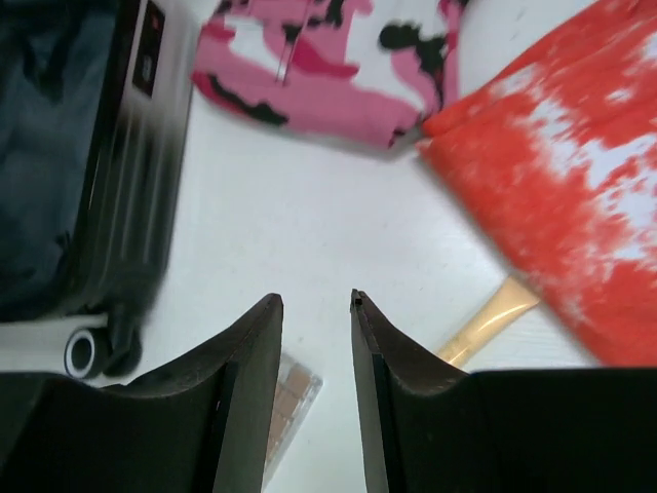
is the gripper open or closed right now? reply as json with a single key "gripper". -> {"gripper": "open"}
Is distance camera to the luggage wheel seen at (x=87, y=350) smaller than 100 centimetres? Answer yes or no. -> yes
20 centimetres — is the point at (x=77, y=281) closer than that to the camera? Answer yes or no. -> no
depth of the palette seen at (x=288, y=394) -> approx. 35.6 centimetres
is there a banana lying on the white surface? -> no, there's no banana in view.
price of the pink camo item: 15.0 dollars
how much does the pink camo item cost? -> 15.0 dollars
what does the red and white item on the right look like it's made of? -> it looks like it's made of fabric.
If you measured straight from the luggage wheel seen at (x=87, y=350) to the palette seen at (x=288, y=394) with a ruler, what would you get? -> approx. 21.2 centimetres
